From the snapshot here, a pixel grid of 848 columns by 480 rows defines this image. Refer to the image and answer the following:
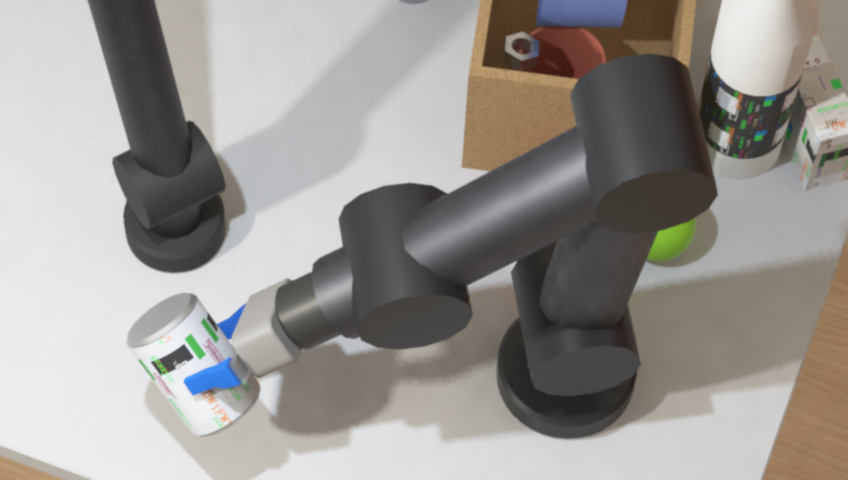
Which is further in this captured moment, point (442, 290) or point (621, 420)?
point (621, 420)

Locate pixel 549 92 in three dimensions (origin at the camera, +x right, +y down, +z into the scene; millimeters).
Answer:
(116, -136, 2370)

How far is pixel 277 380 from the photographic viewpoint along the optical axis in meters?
2.398

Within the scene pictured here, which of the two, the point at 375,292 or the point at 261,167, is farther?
the point at 261,167

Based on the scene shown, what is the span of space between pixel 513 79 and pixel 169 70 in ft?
1.052

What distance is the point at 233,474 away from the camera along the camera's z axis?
2352 mm

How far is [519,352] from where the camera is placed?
237.9 cm

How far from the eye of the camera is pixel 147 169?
233.5cm

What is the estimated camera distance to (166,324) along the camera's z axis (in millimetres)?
2216

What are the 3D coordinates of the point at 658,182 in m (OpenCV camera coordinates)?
(0.181, -0.044, 1.988)

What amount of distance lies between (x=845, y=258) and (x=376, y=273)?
154.1cm

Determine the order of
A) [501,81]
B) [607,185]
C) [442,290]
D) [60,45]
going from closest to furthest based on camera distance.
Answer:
[607,185]
[442,290]
[501,81]
[60,45]

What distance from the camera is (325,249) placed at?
8.089 ft

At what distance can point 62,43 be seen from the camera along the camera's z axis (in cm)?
257.0

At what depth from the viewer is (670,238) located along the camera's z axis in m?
2.418

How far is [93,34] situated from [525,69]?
1.467 feet

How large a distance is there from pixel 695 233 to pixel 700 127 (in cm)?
47.2
